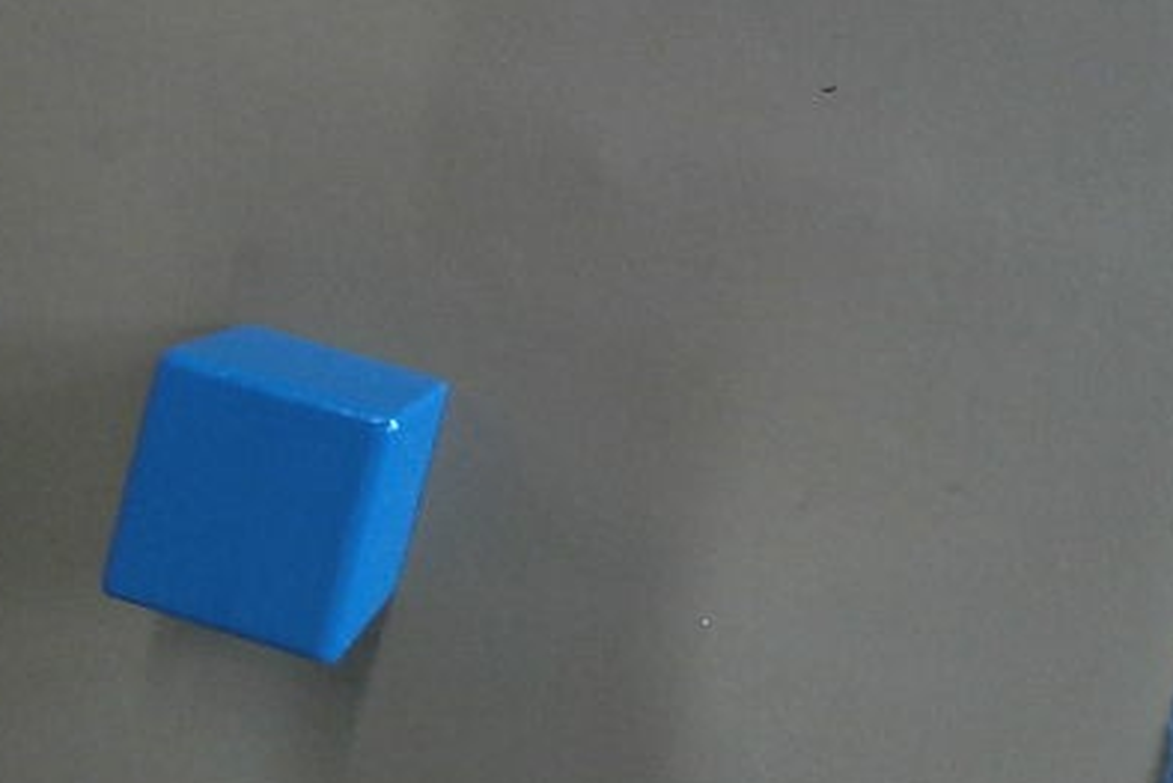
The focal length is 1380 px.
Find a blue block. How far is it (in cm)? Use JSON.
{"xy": [269, 510], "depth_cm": 26.3}
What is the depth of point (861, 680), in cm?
30.6
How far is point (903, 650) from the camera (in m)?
0.30
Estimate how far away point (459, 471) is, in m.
0.31
